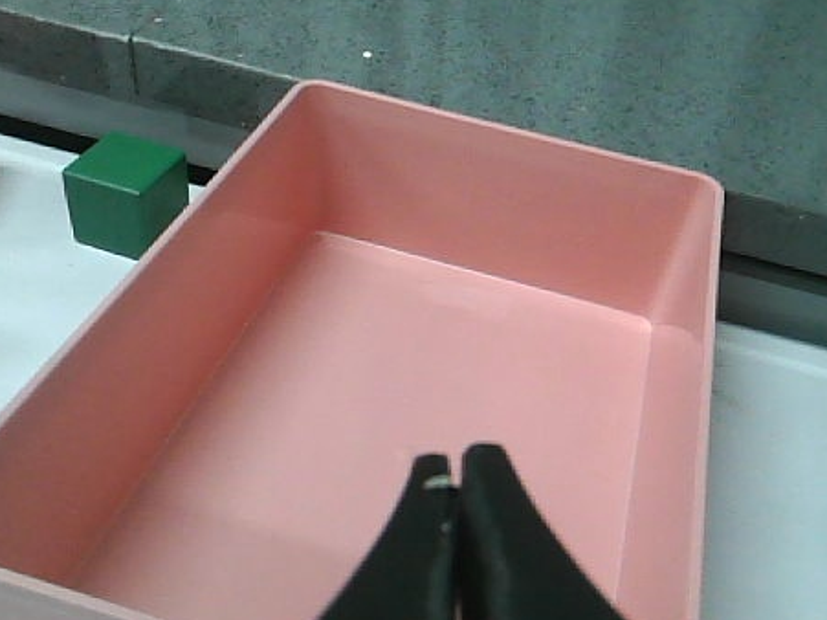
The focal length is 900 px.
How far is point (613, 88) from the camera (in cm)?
56.9
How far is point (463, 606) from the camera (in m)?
0.094
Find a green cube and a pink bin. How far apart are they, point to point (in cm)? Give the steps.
Green cube: at (125, 188), depth ≈ 50.1 cm
Pink bin: at (402, 279), depth ≈ 53.4 cm
Difference across the image ≈ 15.9 cm
Depth difference = 53.4 - 50.1 = 3.3 cm
Total distance = √(difference across the image² + depth difference²) = √(15.9² + 3.3²) = 16.2 cm
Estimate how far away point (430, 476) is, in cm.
10.4
